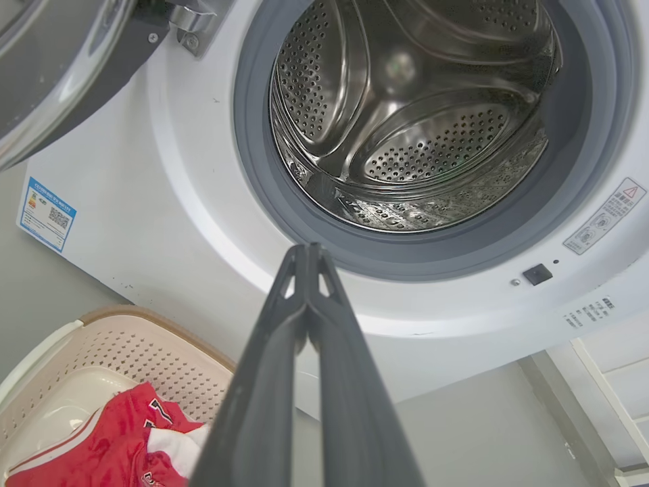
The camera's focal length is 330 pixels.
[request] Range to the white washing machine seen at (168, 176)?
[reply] 35.9 centimeters
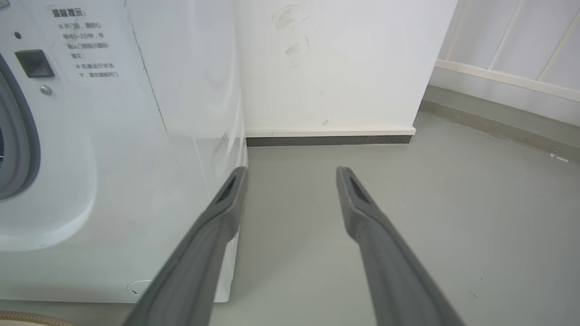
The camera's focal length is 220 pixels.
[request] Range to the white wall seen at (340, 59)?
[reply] 74.5 centimeters
